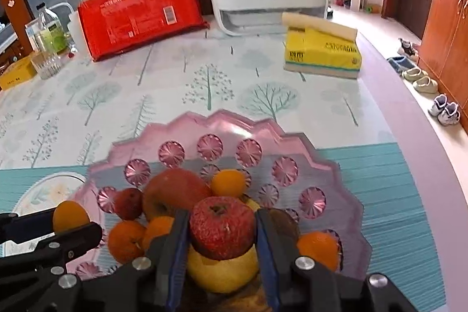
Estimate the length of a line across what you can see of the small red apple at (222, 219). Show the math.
Real size: about 2.9 cm
Opposite edges: (222, 196), (222, 260)
Size in the image = 260 - 196 = 64 px
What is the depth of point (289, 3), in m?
0.435
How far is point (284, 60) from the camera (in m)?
0.440
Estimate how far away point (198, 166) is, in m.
0.273
